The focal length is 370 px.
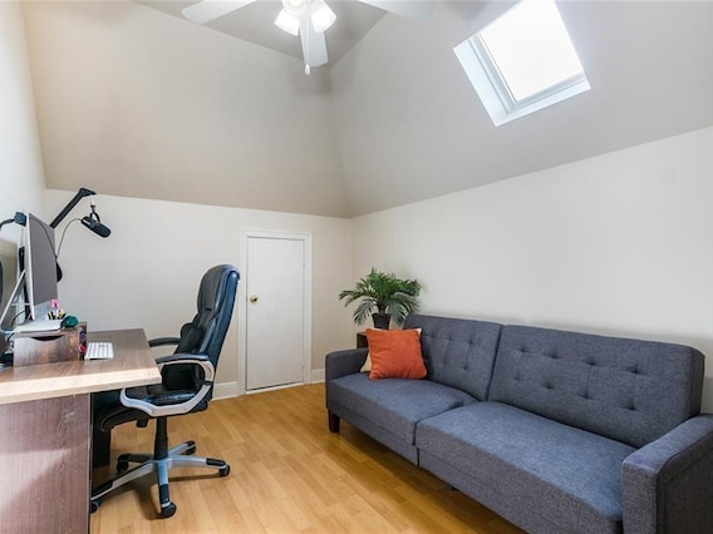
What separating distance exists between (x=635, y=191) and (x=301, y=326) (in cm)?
319

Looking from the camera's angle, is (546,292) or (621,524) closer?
(621,524)

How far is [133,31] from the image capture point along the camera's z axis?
240 cm

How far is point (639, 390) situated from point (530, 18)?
2.10 m

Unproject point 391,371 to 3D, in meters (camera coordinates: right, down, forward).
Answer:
(0.25, 0.76, 2.70)

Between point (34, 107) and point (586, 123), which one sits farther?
point (34, 107)

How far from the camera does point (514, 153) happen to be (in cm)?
255

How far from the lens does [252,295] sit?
3.86m

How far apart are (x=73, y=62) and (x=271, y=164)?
1.61 metres

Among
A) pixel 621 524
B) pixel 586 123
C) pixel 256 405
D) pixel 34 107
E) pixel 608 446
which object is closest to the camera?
pixel 621 524

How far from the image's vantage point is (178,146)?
10.2ft

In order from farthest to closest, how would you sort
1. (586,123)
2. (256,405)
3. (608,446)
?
(256,405) > (586,123) > (608,446)

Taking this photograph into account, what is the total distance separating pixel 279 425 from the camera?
2.99m

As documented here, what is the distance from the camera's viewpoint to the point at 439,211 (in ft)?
10.9

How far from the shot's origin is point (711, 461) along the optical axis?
1.47m

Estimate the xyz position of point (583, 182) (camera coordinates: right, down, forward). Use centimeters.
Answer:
(139, -52, 230)

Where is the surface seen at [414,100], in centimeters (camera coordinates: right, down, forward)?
(43, -123, 274)

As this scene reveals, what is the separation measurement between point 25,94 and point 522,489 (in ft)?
11.5

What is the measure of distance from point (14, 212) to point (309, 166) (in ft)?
7.67

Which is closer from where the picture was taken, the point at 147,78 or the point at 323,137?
the point at 147,78

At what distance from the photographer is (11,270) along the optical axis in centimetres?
210

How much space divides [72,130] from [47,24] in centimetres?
74

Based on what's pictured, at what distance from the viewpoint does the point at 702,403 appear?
185 centimetres
